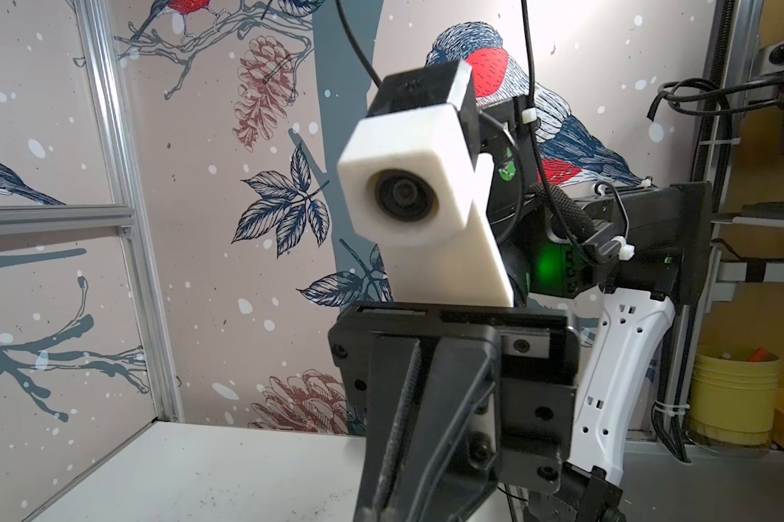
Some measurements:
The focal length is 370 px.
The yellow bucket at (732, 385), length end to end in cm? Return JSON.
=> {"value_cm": 15.7}
